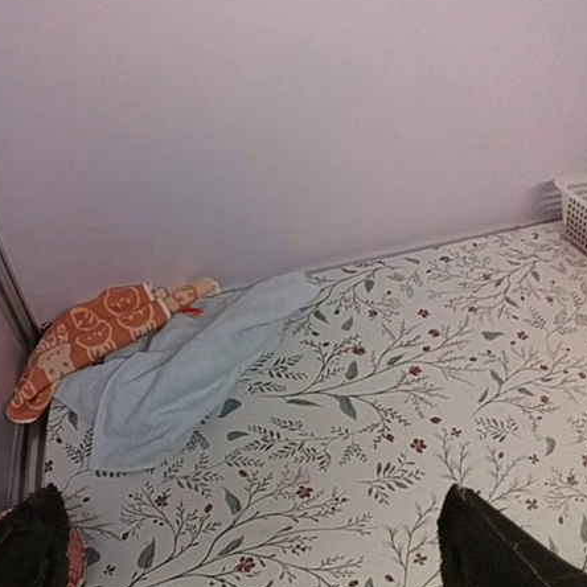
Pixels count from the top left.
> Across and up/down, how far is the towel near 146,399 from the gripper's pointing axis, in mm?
115 mm left; 219 mm down.
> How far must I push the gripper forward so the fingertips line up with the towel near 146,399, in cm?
30.8 cm.
